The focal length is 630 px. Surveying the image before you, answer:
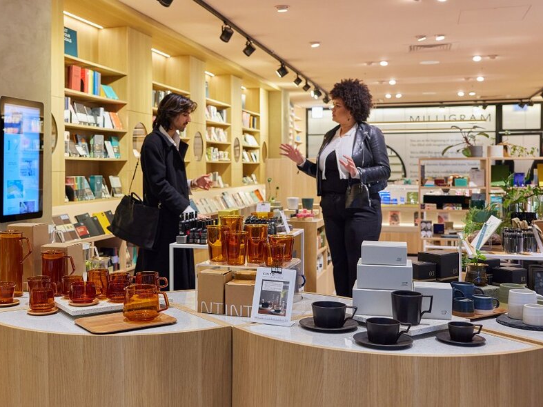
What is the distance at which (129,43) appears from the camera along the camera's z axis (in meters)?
6.84

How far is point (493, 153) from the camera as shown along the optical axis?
862 cm

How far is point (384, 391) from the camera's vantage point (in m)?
1.82

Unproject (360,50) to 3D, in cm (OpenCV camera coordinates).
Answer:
(128, -221, 904)

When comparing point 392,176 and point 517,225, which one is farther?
point 392,176

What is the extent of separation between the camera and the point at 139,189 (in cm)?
732

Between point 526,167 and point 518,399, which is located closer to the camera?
point 518,399

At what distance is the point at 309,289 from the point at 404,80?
300 inches

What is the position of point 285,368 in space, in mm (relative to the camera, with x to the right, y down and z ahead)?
(45, 509, 1942)

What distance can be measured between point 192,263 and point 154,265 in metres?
0.24

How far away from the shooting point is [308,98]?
1522 cm

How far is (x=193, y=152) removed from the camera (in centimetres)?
881

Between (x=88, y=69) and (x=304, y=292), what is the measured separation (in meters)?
4.45

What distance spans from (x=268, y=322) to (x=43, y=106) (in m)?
2.78

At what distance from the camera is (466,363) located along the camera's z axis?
181cm

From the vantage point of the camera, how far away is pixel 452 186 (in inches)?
353

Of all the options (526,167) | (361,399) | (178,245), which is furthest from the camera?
(526,167)

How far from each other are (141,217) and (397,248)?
2.01 m

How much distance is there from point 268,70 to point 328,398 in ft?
31.1

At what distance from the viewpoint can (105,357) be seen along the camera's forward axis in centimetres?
202

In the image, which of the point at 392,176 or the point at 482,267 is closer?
the point at 482,267

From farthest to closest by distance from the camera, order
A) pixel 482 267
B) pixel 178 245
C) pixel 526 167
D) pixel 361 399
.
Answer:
pixel 526 167, pixel 178 245, pixel 482 267, pixel 361 399

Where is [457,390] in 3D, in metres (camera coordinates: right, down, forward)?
(0.54, 0.54, 1.81)
